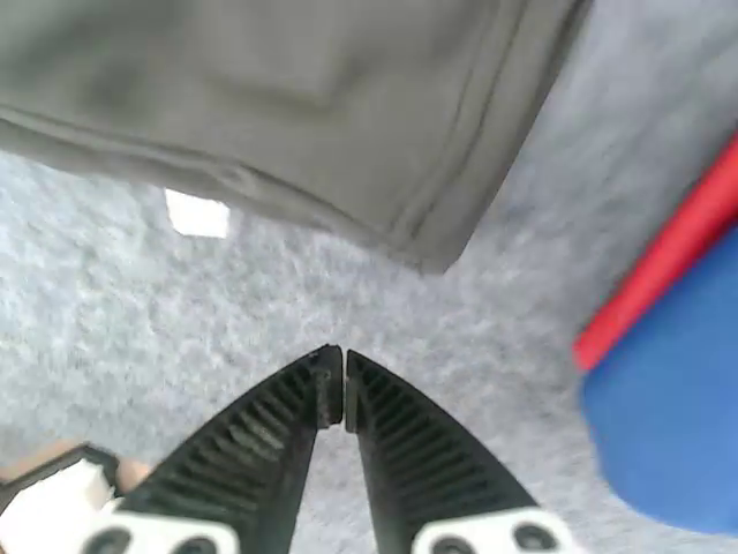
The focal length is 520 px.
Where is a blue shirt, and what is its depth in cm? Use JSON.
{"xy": [680, 417], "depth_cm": 13.2}
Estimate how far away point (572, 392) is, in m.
0.199
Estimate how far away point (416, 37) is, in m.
0.139
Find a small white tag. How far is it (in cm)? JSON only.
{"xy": [197, 212], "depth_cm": 17.1}
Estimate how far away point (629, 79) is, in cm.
14.0
